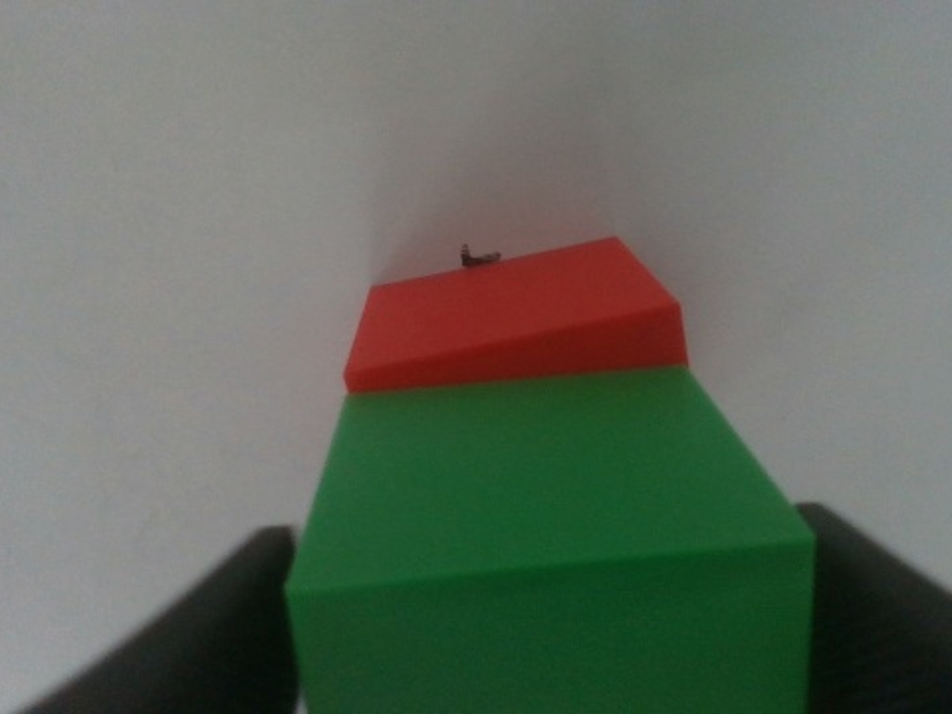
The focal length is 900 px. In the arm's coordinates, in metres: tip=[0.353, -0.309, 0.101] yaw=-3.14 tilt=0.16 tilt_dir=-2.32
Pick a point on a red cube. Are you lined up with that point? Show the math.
Red cube: at (512, 322)
Where the gripper would land: (559, 577)
Error right in the picture: about -0.003 m
Error up in the picture: about 0.029 m
Picture right, in the arm's axes = (cos(yaw), sin(yaw)) = (cos(-3.14), sin(-3.14)) = (-1.000, -0.002)
Picture up, in the arm's axes = (-sin(yaw), cos(yaw)) = (0.002, -1.000)
Move = error right * picture right + error up * picture up = -0.003 * (-1.000, -0.002) + 0.029 * (0.002, -1.000) = (0.003, -0.029) m
Goal = tip + move = (0.353, -0.309) + (0.003, -0.029) = (0.356, -0.338) m
Length of the move = sqrt(0.003^2 + (-0.029)^2) = 0.029 m
Lined up (within 0.02 m)? 0.029 >= 0.02, so no
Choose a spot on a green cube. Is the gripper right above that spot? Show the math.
Green cube: at (552, 536)
Where the gripper would land: (559, 577)
Error right in the picture: about -0.004 m
Error up in the picture: about 0.017 m
Picture right, in the arm's axes = (cos(yaw), sin(yaw)) = (cos(-3.14), sin(-3.14)) = (-1.000, -0.002)
Picture up, in the arm's axes = (-sin(yaw), cos(yaw)) = (0.002, -1.000)
Move = error right * picture right + error up * picture up = -0.004 * (-1.000, -0.002) + 0.017 * (0.002, -1.000) = (0.004, -0.017) m
Goal = tip + move = (0.353, -0.309) + (0.004, -0.017) = (0.357, -0.326) m
Length of the move = sqrt(0.004^2 + (-0.017)^2) = 0.017 m
Lined up (within 0.02 m)? 0.017 < 0.02, so yes
